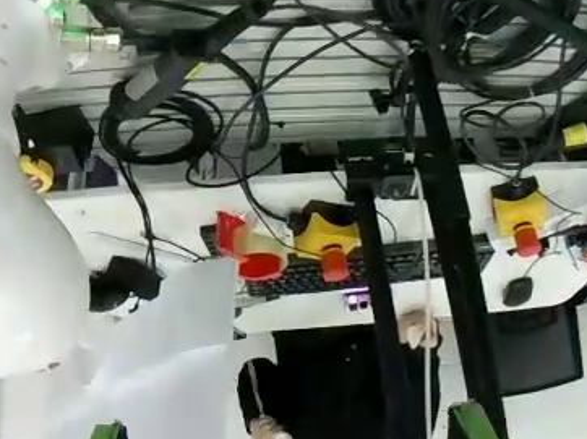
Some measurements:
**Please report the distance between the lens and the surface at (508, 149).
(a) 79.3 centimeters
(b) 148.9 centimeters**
a

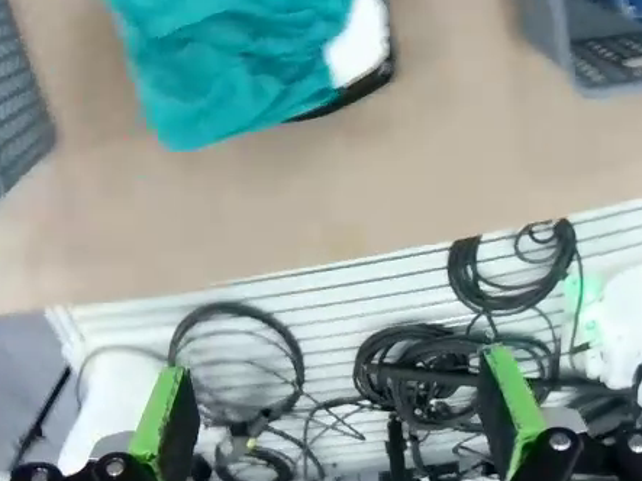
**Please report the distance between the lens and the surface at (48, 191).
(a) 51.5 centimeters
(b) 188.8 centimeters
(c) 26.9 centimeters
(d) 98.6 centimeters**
a

